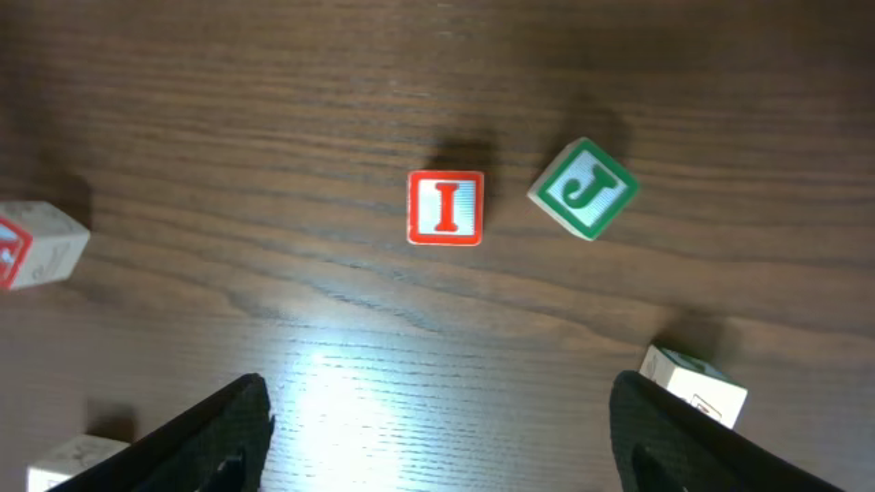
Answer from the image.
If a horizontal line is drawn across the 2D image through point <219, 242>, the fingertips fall below it.
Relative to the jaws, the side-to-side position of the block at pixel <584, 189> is 5.9 cm right.
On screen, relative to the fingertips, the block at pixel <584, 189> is higher.
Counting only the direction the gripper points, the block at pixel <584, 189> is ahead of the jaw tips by 9.6 cm.
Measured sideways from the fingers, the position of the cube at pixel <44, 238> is 18.1 cm left.
